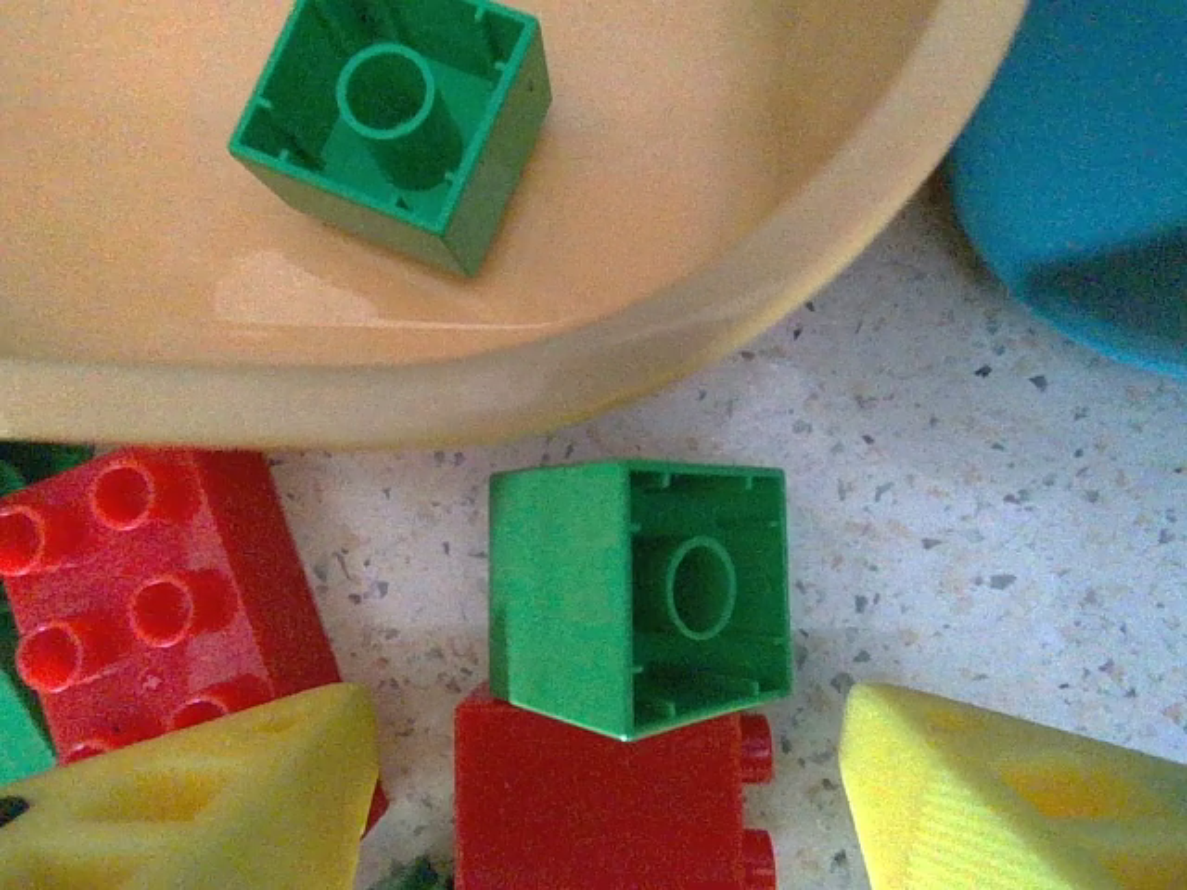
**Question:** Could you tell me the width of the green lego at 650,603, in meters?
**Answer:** 0.041 m.

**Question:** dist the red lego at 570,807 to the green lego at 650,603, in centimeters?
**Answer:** 3.0 cm.

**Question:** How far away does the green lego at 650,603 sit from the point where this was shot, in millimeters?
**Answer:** 90 mm.

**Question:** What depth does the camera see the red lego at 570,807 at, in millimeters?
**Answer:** 95 mm.

